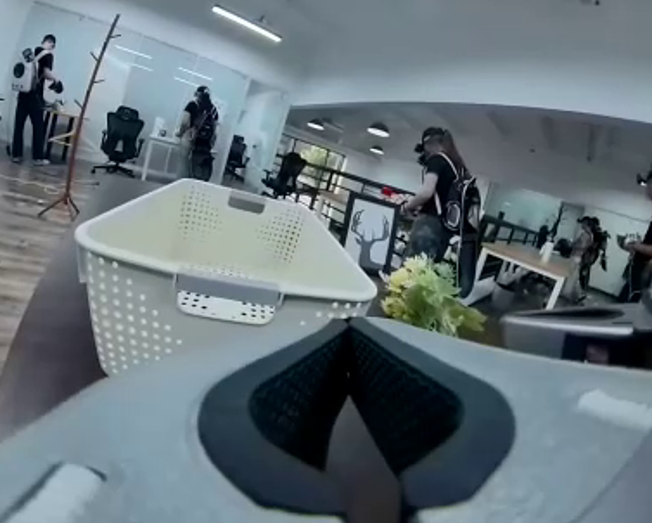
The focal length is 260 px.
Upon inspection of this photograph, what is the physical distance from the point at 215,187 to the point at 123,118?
3.780 meters

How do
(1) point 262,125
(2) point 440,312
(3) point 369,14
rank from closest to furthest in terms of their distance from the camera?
(2) point 440,312, (3) point 369,14, (1) point 262,125

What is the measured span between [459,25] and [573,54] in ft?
4.675

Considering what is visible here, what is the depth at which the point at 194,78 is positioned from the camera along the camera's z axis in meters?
3.583

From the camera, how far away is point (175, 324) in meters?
0.200

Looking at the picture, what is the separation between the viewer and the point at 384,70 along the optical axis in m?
2.981

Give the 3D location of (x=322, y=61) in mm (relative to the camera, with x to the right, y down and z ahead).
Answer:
(-133, -3757, 4022)

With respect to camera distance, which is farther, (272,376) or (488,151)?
(488,151)

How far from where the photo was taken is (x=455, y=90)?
7.462ft

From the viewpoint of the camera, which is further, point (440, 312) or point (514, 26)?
point (514, 26)

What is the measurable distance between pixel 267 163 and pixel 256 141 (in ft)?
1.634

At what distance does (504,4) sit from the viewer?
1552 millimetres

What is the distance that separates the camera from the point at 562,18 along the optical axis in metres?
1.189

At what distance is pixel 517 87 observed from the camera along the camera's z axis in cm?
175.3

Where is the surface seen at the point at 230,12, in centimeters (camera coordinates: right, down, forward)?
(-153.6, -352.0, 264.2)

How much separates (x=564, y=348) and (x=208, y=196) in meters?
0.537

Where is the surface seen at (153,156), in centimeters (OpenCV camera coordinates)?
(-264.6, -142.2, 336.7)

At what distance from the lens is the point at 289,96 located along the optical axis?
451.5 centimetres

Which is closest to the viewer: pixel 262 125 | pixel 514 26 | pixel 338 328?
pixel 338 328

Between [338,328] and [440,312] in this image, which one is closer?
[338,328]

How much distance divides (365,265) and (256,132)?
484.7cm

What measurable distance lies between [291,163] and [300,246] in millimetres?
3916

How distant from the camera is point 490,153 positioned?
3.775 meters
